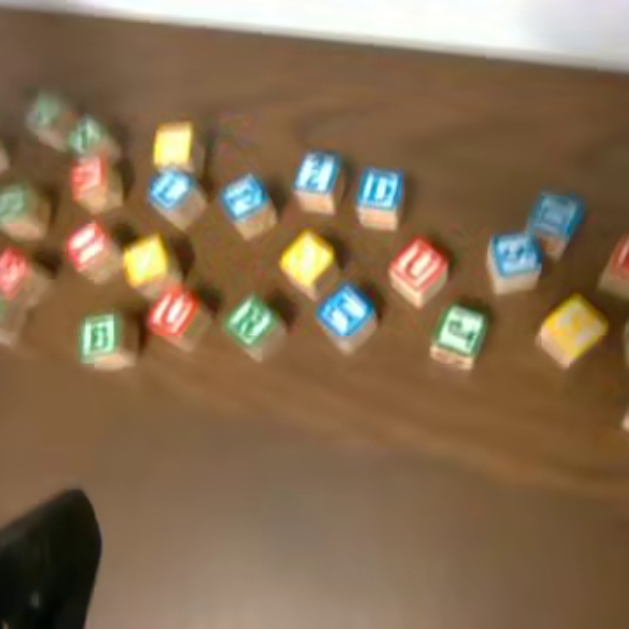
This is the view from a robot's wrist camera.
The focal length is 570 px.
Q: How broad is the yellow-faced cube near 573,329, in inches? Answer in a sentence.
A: The width of the yellow-faced cube near 573,329 is 1.6 inches.
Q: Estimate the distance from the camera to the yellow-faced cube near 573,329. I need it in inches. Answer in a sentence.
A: The distance between the lens and the yellow-faced cube near 573,329 is 14.5 inches.
